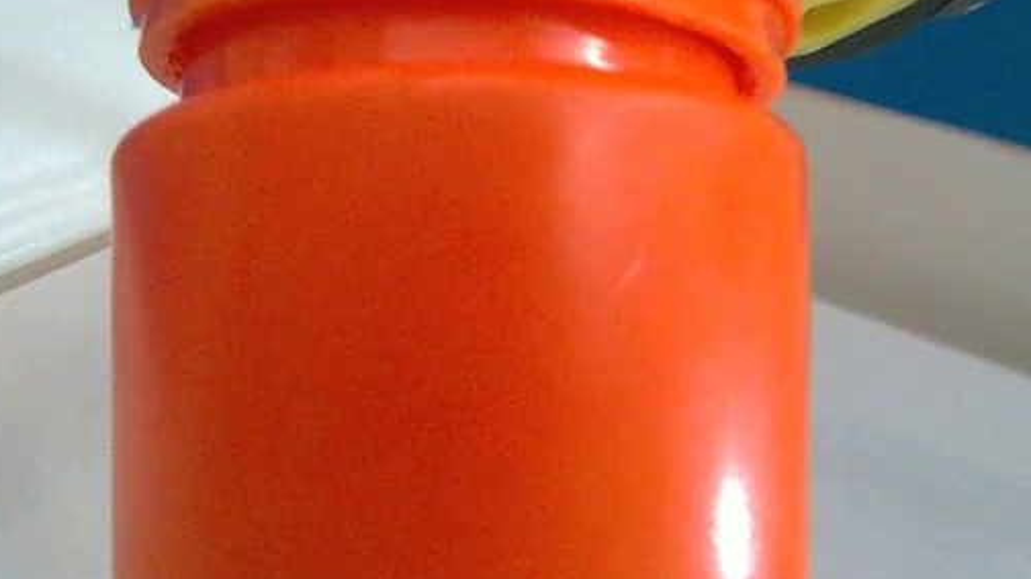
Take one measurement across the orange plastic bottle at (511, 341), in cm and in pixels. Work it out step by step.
Actual size ≈ 5.1 cm
Endpoints: (115, 341), (804, 341)
Apparent size = 804 - 115 = 689 px
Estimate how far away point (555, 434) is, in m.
0.049
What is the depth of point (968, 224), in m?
0.563
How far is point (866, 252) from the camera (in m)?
0.605
